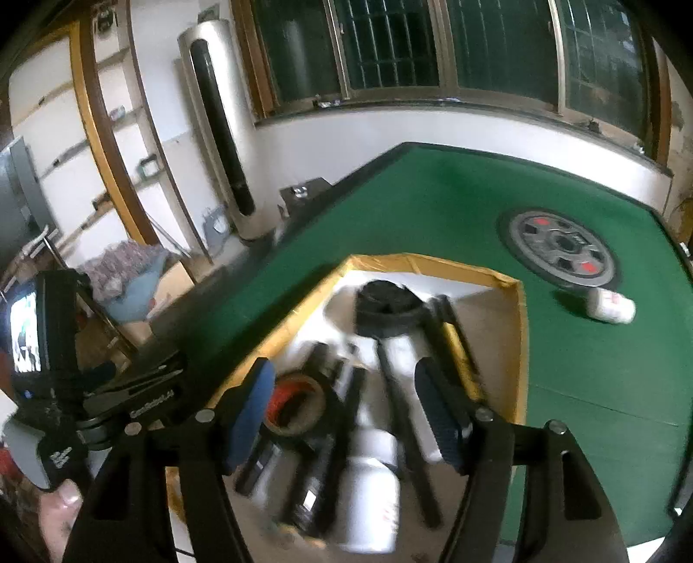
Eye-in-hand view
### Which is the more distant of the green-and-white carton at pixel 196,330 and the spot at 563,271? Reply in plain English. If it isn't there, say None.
None

